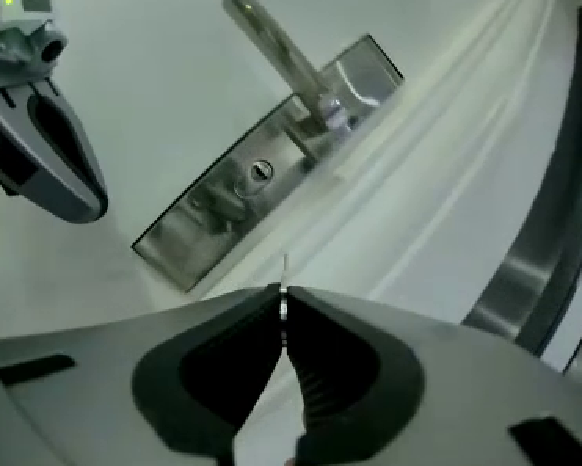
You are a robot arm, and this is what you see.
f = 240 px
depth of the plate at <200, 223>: 207 millimetres
